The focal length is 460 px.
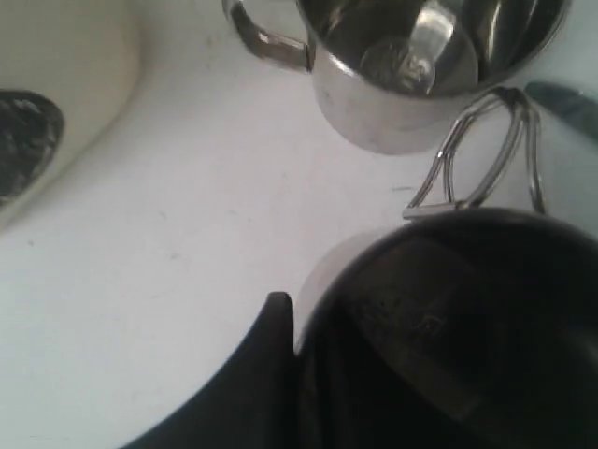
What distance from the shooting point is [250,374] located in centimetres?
7.9

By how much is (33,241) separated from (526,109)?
0.240m

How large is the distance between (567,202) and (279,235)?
129 millimetres

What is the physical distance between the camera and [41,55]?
0.486 feet

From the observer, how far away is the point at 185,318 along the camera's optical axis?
0.211 meters

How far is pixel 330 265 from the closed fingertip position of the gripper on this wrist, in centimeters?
9.1

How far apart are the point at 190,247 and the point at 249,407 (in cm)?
15.4

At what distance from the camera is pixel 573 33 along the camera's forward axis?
218 mm

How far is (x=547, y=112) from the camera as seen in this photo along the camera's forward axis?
0.213m

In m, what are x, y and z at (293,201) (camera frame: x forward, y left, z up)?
(0.216, 0.002, 0.001)

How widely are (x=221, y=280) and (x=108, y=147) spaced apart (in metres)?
0.086

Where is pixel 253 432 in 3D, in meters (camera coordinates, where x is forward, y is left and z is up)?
(0.062, 0.006, -0.030)

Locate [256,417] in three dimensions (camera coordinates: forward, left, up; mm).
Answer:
(66, 6, -30)

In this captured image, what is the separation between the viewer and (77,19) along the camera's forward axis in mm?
152

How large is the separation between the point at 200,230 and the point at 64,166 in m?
0.067

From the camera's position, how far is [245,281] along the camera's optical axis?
21.2 centimetres

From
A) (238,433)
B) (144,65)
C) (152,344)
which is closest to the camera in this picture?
(238,433)

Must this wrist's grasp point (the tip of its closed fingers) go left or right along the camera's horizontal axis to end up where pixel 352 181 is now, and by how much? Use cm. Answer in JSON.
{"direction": "right", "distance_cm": 2.4}

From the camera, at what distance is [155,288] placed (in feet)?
0.703

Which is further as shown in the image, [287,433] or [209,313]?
[209,313]

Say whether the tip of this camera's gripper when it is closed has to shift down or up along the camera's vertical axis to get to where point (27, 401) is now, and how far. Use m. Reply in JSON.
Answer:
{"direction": "down", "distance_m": 0.058}

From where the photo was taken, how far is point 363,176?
215 millimetres

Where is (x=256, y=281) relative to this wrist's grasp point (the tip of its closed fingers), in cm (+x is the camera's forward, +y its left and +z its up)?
(9.2, 2.1, -0.4)

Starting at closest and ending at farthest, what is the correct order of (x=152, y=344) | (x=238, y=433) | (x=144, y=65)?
(x=238, y=433), (x=152, y=344), (x=144, y=65)

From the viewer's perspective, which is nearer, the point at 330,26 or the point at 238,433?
the point at 238,433

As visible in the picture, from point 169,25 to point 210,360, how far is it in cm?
16.4

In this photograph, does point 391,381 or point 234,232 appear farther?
point 234,232
